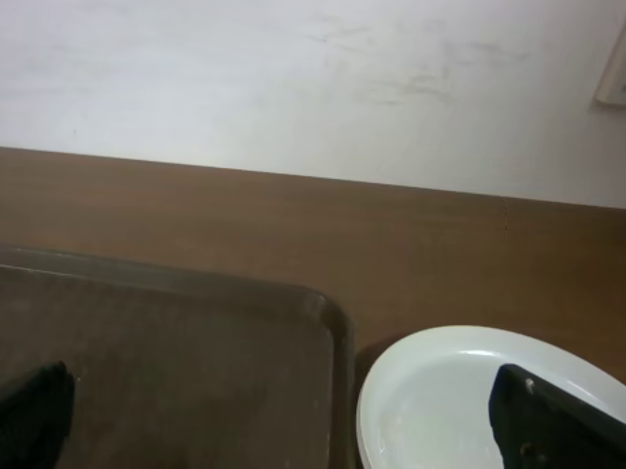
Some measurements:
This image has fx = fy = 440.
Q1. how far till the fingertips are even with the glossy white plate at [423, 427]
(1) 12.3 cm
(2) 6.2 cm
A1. 1

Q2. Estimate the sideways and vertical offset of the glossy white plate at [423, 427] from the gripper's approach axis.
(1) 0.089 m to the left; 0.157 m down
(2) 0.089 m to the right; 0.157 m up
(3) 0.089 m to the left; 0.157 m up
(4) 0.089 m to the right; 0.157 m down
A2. 4

